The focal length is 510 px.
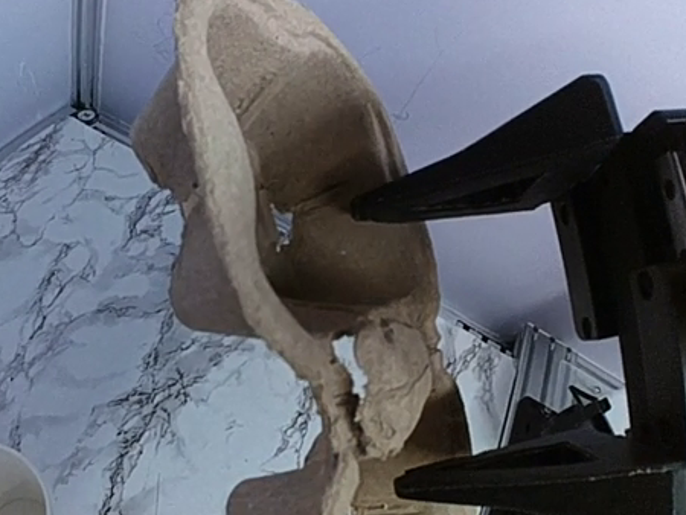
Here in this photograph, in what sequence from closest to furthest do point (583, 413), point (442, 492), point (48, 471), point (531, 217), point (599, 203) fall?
1. point (442, 492)
2. point (599, 203)
3. point (48, 471)
4. point (583, 413)
5. point (531, 217)

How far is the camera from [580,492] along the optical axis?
0.365 ft

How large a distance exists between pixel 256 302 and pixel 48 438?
41.5 centimetres

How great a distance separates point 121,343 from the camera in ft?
1.530

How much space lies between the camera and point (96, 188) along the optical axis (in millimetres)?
581

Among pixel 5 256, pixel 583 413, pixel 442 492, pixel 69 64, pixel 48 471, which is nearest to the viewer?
pixel 442 492

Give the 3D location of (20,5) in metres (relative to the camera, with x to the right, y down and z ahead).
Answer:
(-0.388, -0.317, 0.494)

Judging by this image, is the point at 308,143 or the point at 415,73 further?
the point at 415,73

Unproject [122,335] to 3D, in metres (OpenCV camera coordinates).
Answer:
(-0.218, 0.076, 0.473)

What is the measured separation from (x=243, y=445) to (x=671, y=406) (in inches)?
15.74

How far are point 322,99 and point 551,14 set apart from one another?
0.380 meters

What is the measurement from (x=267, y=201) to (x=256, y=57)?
50 mm

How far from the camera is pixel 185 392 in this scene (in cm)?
45.8

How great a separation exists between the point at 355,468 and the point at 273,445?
388mm

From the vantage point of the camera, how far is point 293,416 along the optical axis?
477 millimetres

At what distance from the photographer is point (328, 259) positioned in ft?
0.545

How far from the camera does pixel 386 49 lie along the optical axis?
0.512 m

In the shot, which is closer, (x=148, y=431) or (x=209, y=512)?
(x=209, y=512)

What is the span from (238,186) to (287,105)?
6.9cm

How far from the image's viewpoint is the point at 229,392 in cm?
47.2

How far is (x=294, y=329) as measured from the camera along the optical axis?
0.090m

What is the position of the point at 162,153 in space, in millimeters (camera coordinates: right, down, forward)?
(-45, -26, 121)

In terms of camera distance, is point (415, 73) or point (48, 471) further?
point (415, 73)
